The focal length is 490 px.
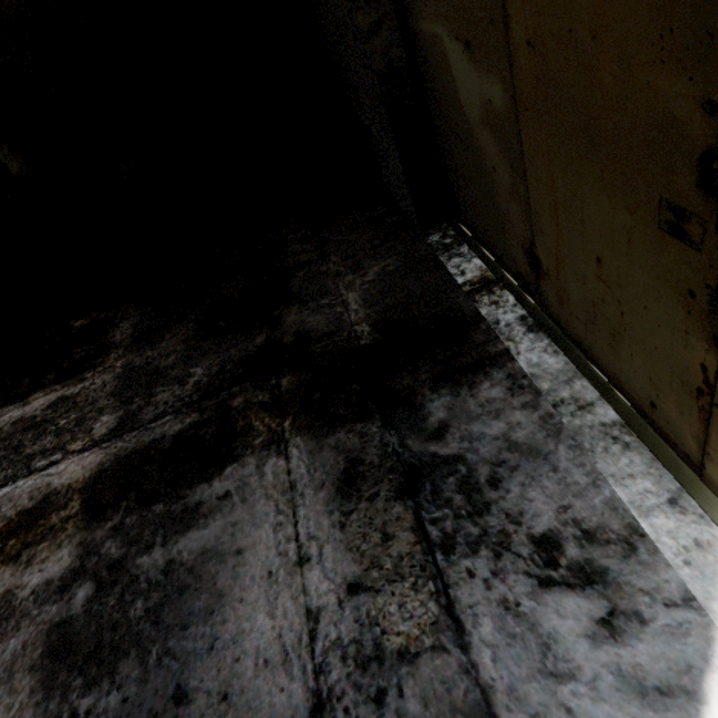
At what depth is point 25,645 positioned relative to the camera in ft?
8.45

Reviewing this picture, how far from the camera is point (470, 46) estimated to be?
7.34 feet

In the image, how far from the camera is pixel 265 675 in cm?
210

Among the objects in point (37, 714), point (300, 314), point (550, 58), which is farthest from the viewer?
point (300, 314)

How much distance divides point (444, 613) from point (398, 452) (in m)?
0.78

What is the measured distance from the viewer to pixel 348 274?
12.8 ft

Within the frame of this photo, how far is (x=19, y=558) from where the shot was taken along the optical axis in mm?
2984

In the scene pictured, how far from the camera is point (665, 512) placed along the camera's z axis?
200 cm

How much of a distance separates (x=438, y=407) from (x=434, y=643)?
1.10 meters

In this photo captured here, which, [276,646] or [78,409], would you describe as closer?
[276,646]

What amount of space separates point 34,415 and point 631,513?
13.6ft

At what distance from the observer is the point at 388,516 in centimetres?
239

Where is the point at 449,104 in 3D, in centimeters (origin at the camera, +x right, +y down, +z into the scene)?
(57, -159, 289)

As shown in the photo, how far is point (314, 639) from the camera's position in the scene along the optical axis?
2134 mm

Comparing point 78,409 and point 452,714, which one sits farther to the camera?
point 78,409

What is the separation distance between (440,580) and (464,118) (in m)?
2.42

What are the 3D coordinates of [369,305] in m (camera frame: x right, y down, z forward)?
(0.08, -0.41, 3.54)

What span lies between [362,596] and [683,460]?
57.2 inches

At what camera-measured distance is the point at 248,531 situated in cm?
258

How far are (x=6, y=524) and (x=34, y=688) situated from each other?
3.88ft

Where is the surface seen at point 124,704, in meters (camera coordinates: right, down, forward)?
(-0.97, 1.41, 2.22)

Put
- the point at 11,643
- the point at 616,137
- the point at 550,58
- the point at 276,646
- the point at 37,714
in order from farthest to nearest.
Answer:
1. the point at 11,643
2. the point at 37,714
3. the point at 276,646
4. the point at 550,58
5. the point at 616,137
